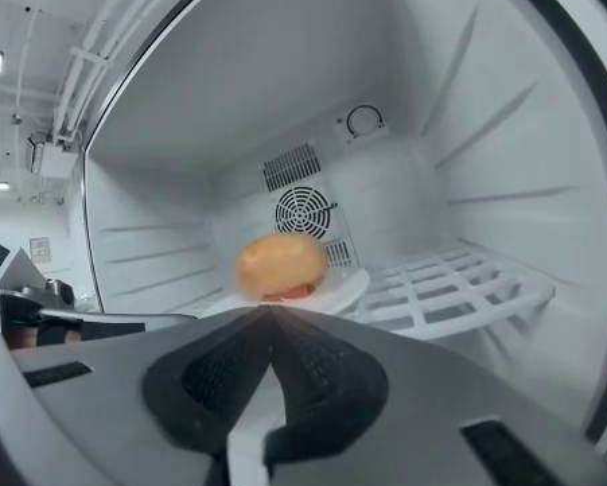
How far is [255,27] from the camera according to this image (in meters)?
0.101

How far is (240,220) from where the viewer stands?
0.324 m

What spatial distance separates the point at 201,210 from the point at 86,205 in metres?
0.182

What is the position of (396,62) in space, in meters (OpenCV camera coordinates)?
(0.098, -0.170, 0.145)

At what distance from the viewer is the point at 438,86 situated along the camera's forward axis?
0.360 ft

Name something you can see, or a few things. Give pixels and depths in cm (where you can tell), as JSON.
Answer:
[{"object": "round fan grille", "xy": [306, 213], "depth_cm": 27.7}, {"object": "white plate", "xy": [349, 291]}]

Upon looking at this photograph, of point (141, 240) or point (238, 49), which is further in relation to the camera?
point (141, 240)

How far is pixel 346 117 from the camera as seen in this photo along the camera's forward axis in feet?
0.779

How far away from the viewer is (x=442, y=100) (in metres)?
0.115

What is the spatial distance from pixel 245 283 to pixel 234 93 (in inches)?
7.84

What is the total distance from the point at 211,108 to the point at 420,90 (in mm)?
212

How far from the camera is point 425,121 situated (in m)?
0.162

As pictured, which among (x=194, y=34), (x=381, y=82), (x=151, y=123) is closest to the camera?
(x=194, y=34)

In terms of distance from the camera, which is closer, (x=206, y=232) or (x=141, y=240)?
(x=141, y=240)

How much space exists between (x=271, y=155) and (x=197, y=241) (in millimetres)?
185

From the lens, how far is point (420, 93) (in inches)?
5.53

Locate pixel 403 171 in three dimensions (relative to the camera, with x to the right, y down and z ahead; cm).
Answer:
(12.4, -8.3, 22.9)

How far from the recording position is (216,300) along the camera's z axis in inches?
12.11
